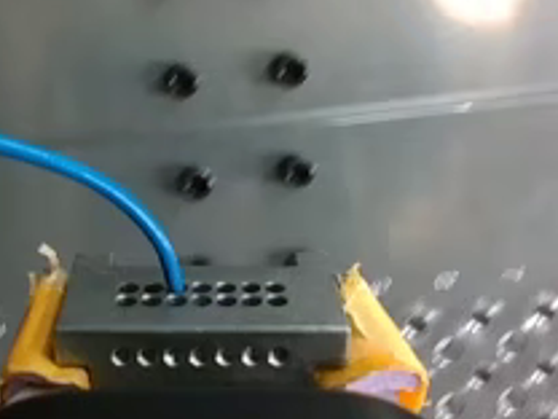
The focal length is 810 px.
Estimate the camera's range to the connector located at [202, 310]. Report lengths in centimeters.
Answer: 11.6 centimeters
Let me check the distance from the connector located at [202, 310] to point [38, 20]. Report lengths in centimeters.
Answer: 13.0 centimeters
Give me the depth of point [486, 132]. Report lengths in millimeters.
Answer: 242 millimeters
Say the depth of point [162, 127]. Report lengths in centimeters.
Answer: 22.8 centimeters
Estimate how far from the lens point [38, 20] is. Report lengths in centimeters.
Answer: 21.4 centimeters
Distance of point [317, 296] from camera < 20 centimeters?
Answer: yes
